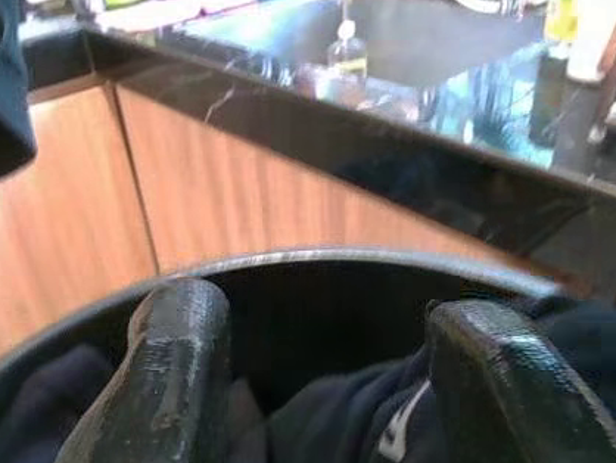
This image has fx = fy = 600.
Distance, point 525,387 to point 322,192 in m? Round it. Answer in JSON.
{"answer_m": 0.73}
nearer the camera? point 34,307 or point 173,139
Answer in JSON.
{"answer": "point 173,139"}
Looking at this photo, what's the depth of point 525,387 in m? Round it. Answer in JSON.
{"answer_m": 0.07}
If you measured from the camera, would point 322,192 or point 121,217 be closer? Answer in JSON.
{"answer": "point 322,192"}
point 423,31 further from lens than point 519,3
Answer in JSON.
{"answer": true}
